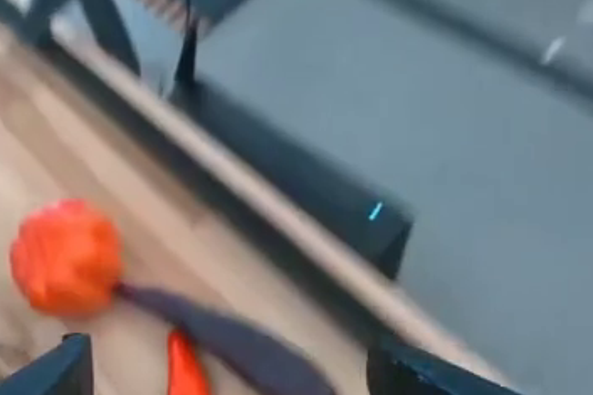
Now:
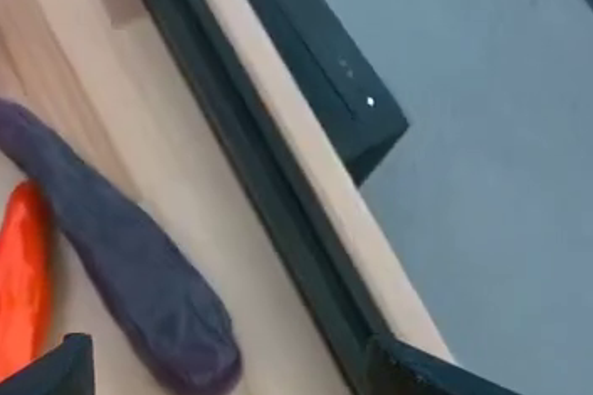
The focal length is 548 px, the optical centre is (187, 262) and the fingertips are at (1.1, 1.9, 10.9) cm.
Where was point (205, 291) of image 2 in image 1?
[295, 355]
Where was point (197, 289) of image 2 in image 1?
[289, 355]
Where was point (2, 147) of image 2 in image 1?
[156, 310]
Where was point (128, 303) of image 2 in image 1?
[255, 372]
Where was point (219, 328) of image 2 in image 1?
[312, 376]
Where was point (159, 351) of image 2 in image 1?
out of view
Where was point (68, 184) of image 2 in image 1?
[199, 318]
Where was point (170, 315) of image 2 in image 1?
[280, 374]
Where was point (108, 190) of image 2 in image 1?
[222, 314]
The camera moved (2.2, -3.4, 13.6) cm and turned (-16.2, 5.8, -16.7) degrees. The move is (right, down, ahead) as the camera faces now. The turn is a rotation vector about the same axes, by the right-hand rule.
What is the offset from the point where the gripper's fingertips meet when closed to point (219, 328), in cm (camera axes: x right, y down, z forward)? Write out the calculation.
In image 1: (312, 376)
Lens distortion: small
Without the rotation = (312, 376) rotated by (16.2, -5.8, 16.7) degrees = (239, 243)
Shift in y = 243 - 328 = -85 px
Pixels from centre = 243 - 262 = -19 px
Depth = (focal length * move down - pixels from centre * move ahead) / shift = (548 * (-3.4) - (-19) * 13.6) / (-85) = (-1863.2 - (-258.4)) / (-85) = -1604.8 / (-85) = 18.9 cm
Right of the camera = (x - centre x) * depth / focal length = (219 - 187) * 18.9 / 548 = 1.1 cm
Down from the camera = (y - centre y) * depth / focal length = (328 - 262) * 18.9 / 548 = 2.3 cm
Offset = (right, down, depth) - fingertips = (1.1, 2.3, 18.9) - (1.1, 1.9, 10.9) = (0.0, 0.4, 8.0) cm
Would the fingertips close on that exact spot? no
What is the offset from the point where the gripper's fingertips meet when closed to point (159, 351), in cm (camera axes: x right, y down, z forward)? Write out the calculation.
In image 1: out of view, so can't triangulate
Estimated depth: about 18.6 cm
Right of the camera = (x - centre x) * depth / focal length = (159 - 187) * 18.6 / 548 = -1.0 cm
Down from the camera = (y - centre y) * depth / focal length = (351 - 262) * 18.6 / 548 = 3.0 cm
Offset = (right, down, depth) - fingertips = (-1.0, 3.0, 18.6) - (1.1, 1.9, 10.9) = (-2.1, 1.1, 7.7) cm
Would the fingertips close on that exact spot? no
